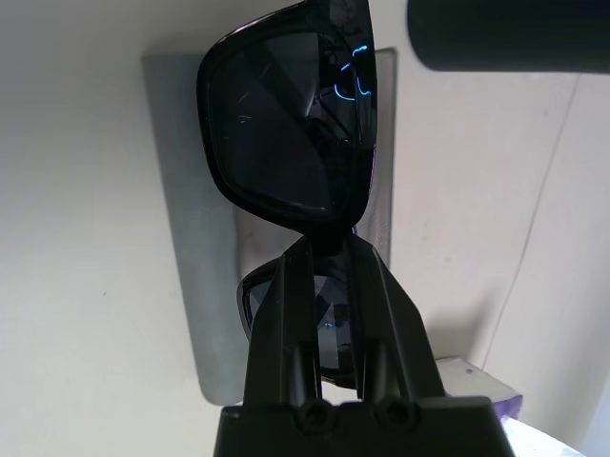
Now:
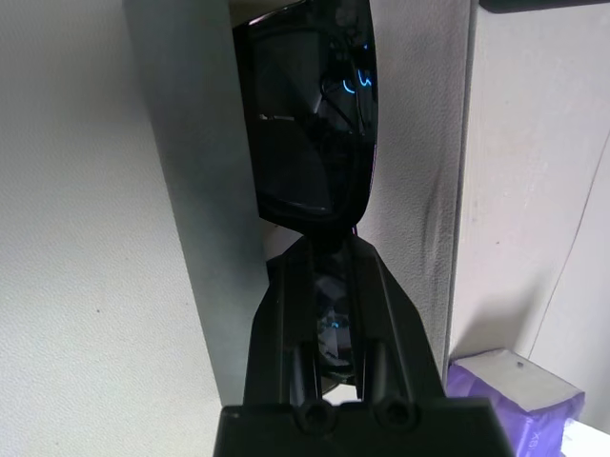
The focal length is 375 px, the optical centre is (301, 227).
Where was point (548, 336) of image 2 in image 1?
[501, 349]
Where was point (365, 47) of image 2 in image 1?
moved
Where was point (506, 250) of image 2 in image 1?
[457, 267]
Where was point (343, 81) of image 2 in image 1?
moved
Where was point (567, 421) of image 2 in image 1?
[503, 417]
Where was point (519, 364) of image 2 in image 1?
[469, 370]
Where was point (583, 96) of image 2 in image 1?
[523, 137]
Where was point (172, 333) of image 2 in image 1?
[160, 320]
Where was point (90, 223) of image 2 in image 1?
[101, 224]
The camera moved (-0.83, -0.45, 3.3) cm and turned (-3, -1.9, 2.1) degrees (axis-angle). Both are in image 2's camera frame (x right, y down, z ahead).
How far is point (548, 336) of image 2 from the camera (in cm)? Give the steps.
In image 1: (501, 349)
Lens distortion: small
With the camera's turn undone = (501, 349) rotated by (3, 1.9, -2.1) degrees = (518, 322)
Disparity in x = 518 - 548 = -30 px
Pixels from centre = 518 - 301 = 217 px
Depth = (focal length * move right - pixels from centre * move ahead) / disparity = (375 * (-0.83) - 217 * 3.3) / (-30) = (-311.25 - 716.1) / (-30) = -1027.35 / (-30) = 34.2 cm
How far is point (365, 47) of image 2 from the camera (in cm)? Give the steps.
In image 1: it moved, so can't triangulate
Depth by eye: about 10.3 cm
